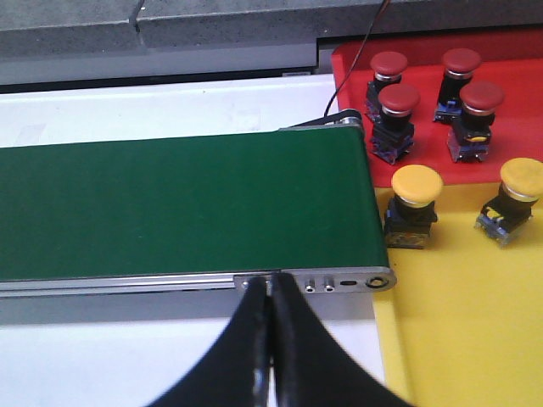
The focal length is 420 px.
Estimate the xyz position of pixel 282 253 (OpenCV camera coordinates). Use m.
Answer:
(0.010, 0.044, 0.303)

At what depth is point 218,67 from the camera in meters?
0.571

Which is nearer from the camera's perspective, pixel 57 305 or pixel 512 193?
pixel 512 193

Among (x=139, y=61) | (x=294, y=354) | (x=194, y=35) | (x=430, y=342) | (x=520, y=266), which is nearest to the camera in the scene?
(x=294, y=354)

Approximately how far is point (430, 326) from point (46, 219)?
1.047ft

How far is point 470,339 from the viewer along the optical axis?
316 mm

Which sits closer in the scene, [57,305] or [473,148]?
[57,305]

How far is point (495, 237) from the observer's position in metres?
0.364

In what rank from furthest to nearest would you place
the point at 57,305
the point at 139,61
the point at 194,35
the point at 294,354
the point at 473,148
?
the point at 139,61, the point at 194,35, the point at 473,148, the point at 57,305, the point at 294,354

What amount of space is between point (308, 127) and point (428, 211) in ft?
0.425

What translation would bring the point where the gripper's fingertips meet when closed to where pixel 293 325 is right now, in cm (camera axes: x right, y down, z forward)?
(0.2, -0.5, -3.2)

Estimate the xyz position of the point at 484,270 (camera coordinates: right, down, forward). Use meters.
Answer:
(0.179, 0.064, 0.351)

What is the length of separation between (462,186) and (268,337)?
344 millimetres

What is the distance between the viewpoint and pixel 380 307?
1.034ft

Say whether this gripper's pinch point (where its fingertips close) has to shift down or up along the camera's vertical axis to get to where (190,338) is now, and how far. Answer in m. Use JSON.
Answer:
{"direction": "down", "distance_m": 0.086}

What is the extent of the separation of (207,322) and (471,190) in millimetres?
261

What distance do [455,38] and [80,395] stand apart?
547 millimetres

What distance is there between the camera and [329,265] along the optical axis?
29.2 centimetres

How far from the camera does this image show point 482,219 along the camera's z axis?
36.2 centimetres

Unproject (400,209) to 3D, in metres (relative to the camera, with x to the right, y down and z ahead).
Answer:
(0.108, 0.013, 0.343)

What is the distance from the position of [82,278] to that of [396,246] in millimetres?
258

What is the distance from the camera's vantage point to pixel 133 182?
0.364m

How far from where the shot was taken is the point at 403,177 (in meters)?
0.328

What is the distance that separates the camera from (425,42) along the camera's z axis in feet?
1.727

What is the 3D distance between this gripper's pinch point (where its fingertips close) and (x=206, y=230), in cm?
21.4

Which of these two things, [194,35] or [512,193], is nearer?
[512,193]

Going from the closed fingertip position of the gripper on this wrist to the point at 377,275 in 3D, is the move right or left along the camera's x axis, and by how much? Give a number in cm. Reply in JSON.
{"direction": "right", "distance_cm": 7.2}
